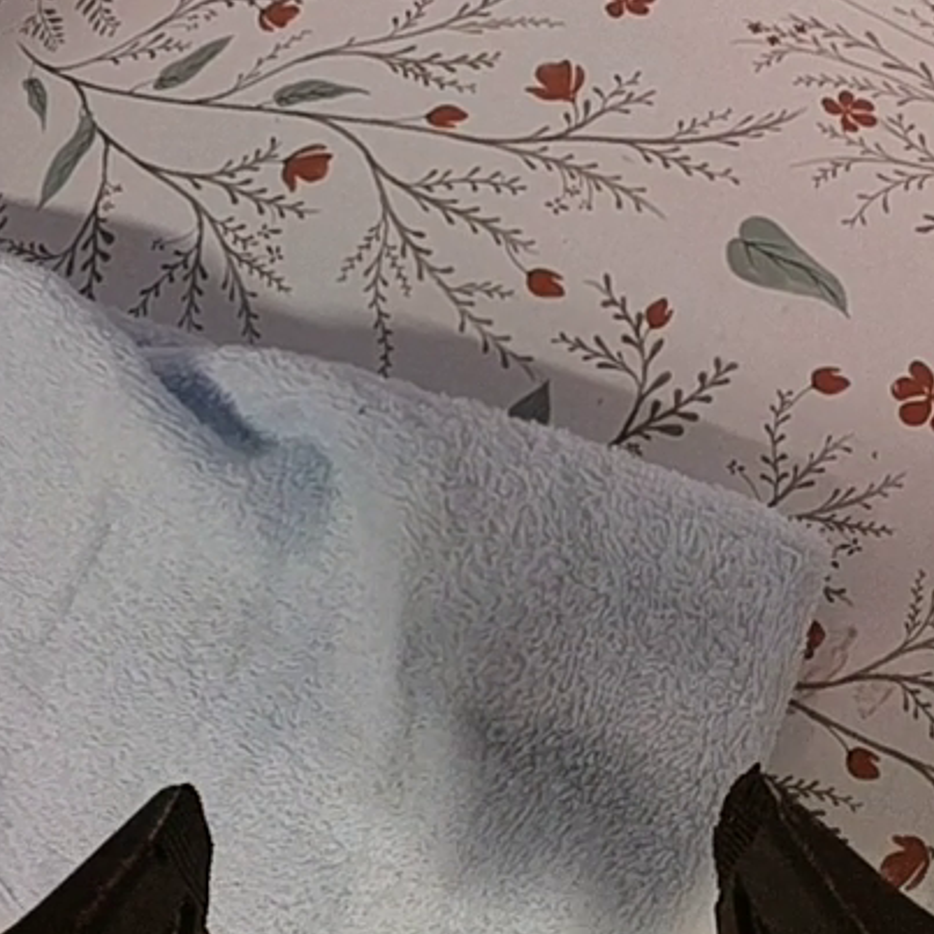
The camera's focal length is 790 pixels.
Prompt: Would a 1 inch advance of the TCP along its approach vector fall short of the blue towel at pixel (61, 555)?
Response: Yes.

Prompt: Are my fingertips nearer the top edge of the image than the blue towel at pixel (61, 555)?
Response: No.

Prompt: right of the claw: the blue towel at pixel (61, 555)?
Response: No.

